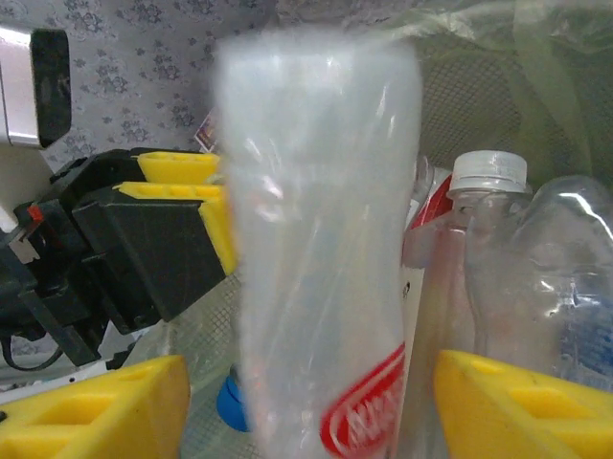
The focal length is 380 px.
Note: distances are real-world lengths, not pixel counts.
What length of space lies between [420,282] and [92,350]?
0.449 ft

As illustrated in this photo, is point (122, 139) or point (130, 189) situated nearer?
point (130, 189)

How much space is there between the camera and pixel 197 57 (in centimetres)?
62.5

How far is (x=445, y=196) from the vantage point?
6.66 inches

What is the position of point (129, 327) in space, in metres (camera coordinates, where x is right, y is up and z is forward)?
(-0.078, -0.043, 0.163)

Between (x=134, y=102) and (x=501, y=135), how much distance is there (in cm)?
58.0

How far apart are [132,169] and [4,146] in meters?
0.057

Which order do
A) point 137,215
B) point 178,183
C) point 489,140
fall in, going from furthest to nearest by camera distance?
point 178,183 > point 489,140 > point 137,215

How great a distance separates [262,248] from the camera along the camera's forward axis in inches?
3.37

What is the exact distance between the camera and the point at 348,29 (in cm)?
52.5

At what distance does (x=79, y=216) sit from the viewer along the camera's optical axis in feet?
0.458

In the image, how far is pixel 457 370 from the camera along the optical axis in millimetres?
81

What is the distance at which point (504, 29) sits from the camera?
0.399 feet

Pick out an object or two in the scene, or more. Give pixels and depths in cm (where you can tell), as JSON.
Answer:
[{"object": "red label", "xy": [368, 413]}, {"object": "white-capped bottle", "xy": [488, 191], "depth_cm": 15.3}]

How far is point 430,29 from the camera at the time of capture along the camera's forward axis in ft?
0.445

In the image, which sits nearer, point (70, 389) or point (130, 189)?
point (70, 389)

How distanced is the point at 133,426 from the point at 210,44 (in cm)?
67.4

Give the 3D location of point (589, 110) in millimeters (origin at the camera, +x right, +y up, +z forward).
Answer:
(103, 44, 135)
